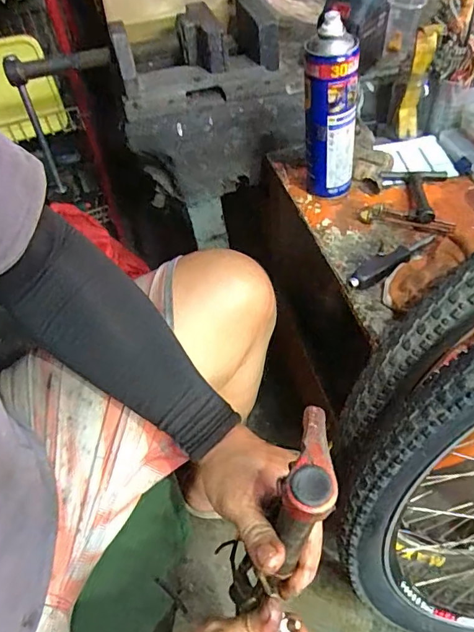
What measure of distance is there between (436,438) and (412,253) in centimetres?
27.2

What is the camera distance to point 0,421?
35.4 centimetres

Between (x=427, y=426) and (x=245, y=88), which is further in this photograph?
(x=245, y=88)

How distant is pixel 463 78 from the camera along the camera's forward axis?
2.251 feet

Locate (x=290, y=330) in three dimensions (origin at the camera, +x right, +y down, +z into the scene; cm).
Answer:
(11.3, 3.1, 98.0)

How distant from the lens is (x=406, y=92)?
28.55 inches

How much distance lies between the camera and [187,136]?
2.460 feet

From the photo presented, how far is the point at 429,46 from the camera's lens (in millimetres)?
669

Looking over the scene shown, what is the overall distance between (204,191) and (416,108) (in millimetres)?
371

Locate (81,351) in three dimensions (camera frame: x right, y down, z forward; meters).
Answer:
(-0.135, 0.031, 0.409)

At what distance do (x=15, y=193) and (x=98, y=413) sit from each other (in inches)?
8.78

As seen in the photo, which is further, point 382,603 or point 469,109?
point 469,109

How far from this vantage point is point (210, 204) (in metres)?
0.85

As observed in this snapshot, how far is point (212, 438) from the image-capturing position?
1.352ft

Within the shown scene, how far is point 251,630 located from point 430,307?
316 millimetres

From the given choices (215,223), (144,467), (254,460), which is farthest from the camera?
(215,223)

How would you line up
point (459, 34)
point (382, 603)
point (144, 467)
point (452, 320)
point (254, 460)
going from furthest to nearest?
point (459, 34)
point (382, 603)
point (144, 467)
point (452, 320)
point (254, 460)

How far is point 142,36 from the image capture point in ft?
2.62

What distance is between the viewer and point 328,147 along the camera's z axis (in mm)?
623

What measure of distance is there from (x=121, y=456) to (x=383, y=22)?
0.76 meters

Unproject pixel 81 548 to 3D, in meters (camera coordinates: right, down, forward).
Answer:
(-0.148, 0.221, 0.444)

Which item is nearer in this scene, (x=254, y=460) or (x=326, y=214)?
(x=254, y=460)

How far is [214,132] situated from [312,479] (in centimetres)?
62.1
